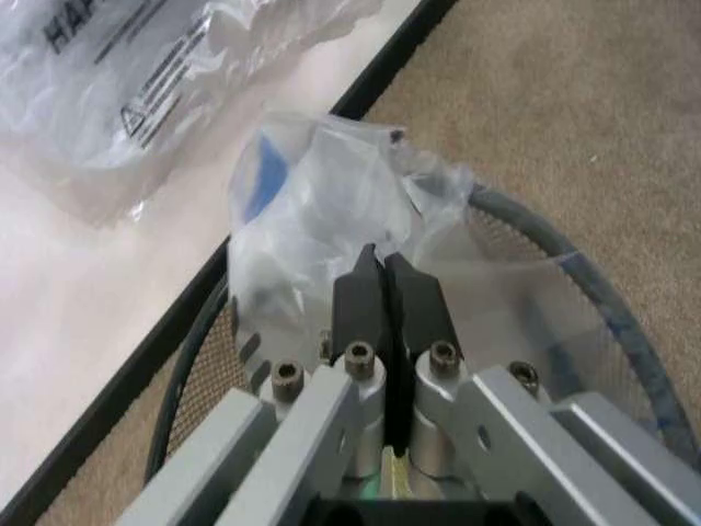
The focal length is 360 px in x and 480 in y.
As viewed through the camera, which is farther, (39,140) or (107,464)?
(107,464)

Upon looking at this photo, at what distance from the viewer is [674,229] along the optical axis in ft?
1.29

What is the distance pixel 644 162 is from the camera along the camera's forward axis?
42.7 centimetres

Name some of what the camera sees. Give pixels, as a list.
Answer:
- garbage bag (318, 202)

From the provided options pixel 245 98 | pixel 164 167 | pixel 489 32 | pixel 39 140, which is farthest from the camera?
pixel 489 32

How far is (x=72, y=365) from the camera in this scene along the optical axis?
0.43m

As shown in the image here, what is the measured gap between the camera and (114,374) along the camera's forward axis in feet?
1.56

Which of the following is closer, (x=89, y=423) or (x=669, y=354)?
(x=669, y=354)

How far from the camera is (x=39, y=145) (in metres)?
0.27

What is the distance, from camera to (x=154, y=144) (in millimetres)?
315

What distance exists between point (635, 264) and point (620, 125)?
15.1cm

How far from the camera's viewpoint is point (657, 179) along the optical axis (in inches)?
16.38

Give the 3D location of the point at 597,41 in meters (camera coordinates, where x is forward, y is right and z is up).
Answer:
(0.505, 0.357, 0.239)

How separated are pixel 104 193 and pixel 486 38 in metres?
0.55

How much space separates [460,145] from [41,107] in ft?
1.52

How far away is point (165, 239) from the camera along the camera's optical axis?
0.44 meters

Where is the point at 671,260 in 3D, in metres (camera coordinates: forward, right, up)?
(0.383, 0.351, 0.003)

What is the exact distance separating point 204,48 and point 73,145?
0.396 feet
